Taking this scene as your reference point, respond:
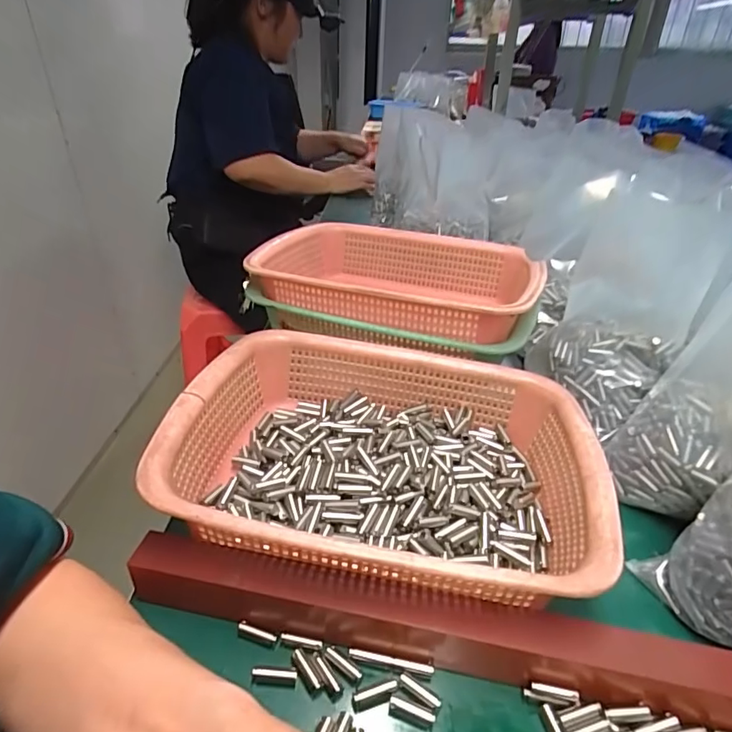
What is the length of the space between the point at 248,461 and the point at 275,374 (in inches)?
3.88

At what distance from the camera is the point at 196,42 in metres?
1.045

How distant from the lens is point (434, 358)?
44.0 cm

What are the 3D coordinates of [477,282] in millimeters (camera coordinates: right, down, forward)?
(139, -105, 614)

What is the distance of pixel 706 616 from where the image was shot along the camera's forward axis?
11.86 inches

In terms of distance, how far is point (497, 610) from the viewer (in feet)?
0.925

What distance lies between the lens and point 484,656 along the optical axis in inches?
11.32

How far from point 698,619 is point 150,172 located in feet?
4.149

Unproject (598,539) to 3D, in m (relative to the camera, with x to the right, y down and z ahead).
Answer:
(0.135, 0.101, 0.284)

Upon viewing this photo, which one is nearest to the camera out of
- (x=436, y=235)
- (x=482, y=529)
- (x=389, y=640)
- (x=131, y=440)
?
(x=389, y=640)

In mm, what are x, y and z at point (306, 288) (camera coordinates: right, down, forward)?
(-57, -75, 472)

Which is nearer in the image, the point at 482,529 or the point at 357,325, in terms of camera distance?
the point at 482,529

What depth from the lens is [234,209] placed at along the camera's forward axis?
44.70 inches

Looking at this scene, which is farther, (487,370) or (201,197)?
(201,197)

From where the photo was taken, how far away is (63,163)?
1.220 meters

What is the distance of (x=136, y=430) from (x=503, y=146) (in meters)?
1.408

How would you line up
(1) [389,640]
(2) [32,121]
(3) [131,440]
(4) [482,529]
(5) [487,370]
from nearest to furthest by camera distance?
(1) [389,640], (4) [482,529], (5) [487,370], (2) [32,121], (3) [131,440]

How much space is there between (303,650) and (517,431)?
0.255 m

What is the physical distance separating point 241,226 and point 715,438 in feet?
3.447

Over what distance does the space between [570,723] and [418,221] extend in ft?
1.803

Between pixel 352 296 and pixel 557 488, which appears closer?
pixel 557 488

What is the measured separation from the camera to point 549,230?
59.3 centimetres

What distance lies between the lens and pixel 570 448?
0.364 m
